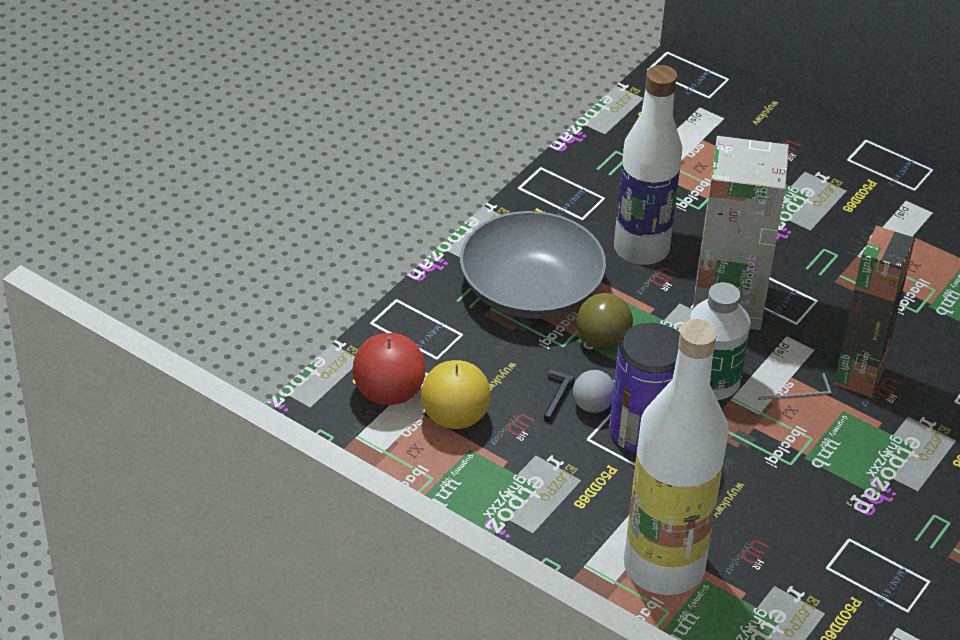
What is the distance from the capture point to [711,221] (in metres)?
2.105

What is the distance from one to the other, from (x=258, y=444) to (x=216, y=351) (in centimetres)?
174.8

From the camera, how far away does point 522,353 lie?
2.162m

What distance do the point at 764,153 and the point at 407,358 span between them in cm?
40.5

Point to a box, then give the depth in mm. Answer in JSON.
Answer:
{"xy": [874, 310], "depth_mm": 2058}

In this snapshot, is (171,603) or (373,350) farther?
(373,350)

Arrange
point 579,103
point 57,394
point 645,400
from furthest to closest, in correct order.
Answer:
point 579,103 > point 645,400 > point 57,394

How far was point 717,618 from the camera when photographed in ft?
6.332

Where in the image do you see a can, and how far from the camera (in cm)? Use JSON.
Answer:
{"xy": [640, 377], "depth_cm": 199.3}

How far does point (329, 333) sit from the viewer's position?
3350 millimetres

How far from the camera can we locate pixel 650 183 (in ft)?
7.162

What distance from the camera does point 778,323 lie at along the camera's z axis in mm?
2205

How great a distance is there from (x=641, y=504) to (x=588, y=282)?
390 millimetres

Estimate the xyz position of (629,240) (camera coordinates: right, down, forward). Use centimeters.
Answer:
(15.7, -8.4, 224.5)

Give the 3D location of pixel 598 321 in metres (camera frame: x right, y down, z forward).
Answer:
(0.118, 0.002, 2.131)

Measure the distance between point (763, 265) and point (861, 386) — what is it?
0.509 feet

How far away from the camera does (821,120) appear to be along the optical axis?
2.446m

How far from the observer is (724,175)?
2072mm

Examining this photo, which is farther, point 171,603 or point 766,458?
point 766,458
